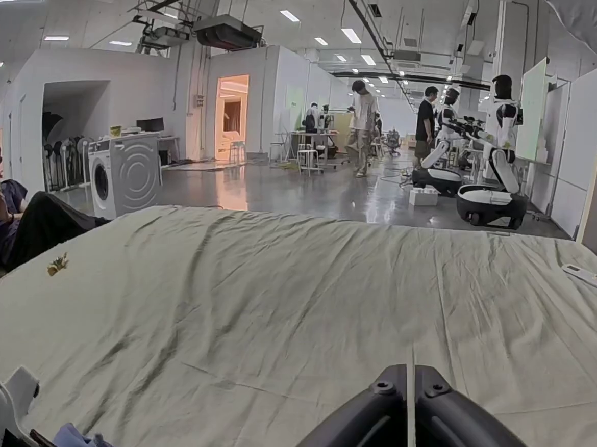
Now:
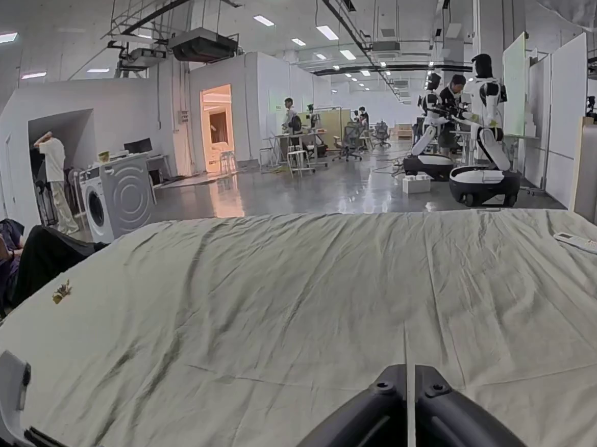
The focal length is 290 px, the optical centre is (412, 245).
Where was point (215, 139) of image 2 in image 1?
[227, 128]
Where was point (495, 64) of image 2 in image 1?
[515, 86]
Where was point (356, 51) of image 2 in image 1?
[377, 57]
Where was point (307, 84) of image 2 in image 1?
[324, 84]
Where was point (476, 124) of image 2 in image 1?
[489, 144]
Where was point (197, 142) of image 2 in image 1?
[209, 128]
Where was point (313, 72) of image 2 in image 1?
[331, 72]
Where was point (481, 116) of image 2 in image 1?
[495, 137]
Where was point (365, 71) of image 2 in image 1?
[383, 78]
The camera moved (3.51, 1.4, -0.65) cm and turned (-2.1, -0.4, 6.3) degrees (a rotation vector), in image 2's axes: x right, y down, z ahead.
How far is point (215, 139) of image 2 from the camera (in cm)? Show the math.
In image 1: (227, 128)
Lens distortion: too large to triangulate
Estimated depth ~ 624.7 cm
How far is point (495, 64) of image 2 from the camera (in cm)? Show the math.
In image 1: (515, 86)
Lens distortion: too large to triangulate
Estimated depth ~ 495.5 cm
